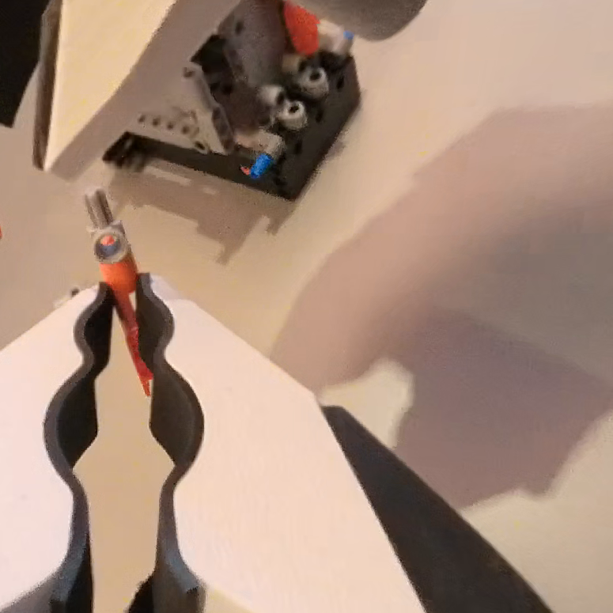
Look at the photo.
Question: What's the camera's distance to pixel [324, 590]? Measure in centimeters.
Answer: Measured from the camera, pixel [324, 590] is 7.0 centimetres away.

Question: What's the camera's distance to pixel [132, 336]? Measure in centimeters.
Answer: Measured from the camera, pixel [132, 336] is 13.7 centimetres away.

Question: What's the camera's distance to pixel [296, 264]? Measure in centimeters.
Answer: Measured from the camera, pixel [296, 264] is 26.8 centimetres away.

Question: What's the camera's distance to pixel [491, 217]? Measure in centimeters.
Answer: Measured from the camera, pixel [491, 217] is 26.1 centimetres away.

Question: What's the camera's distance to pixel [225, 387]? Measure in centimeters.
Answer: Measured from the camera, pixel [225, 387] is 9.9 centimetres away.

Question: What's the camera's distance to pixel [115, 497]? Measure in centimeters.
Answer: Measured from the camera, pixel [115, 497] is 23.4 centimetres away.

